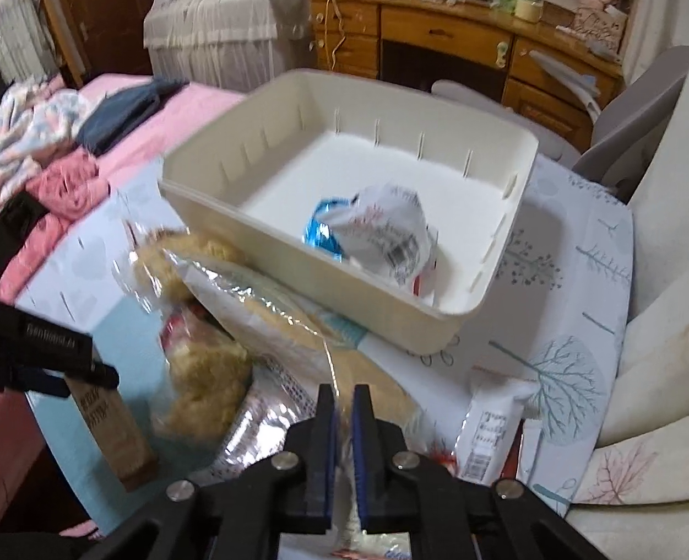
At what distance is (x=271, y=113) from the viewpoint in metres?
0.389

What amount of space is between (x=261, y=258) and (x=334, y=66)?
4.411 ft

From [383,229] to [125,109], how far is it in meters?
1.045

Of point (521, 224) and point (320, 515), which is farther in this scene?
point (521, 224)

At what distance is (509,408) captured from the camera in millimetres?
203

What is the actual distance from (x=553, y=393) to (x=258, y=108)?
0.436 m

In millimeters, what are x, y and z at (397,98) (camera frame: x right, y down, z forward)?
(61, -210, 346)

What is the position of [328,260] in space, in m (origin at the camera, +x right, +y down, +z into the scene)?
(-0.010, -0.012, 0.209)

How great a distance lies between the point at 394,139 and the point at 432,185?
82 mm

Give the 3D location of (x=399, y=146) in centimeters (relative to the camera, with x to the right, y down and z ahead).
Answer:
(6.8, -16.9, 39.8)

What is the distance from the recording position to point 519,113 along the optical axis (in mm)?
927

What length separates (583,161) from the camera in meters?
0.440

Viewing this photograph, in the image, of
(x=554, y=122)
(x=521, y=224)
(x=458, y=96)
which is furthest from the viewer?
(x=554, y=122)

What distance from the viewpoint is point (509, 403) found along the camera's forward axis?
0.678 ft

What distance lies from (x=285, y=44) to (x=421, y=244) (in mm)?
1457

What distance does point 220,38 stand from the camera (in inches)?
52.64

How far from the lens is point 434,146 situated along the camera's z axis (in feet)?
1.213

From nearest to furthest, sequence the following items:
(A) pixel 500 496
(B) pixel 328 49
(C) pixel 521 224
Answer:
(A) pixel 500 496
(C) pixel 521 224
(B) pixel 328 49

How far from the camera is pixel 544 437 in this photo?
213mm

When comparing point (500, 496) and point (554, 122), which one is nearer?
point (500, 496)

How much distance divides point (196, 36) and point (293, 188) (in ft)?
5.935

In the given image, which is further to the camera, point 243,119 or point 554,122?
point 554,122

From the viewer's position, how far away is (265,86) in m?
0.359
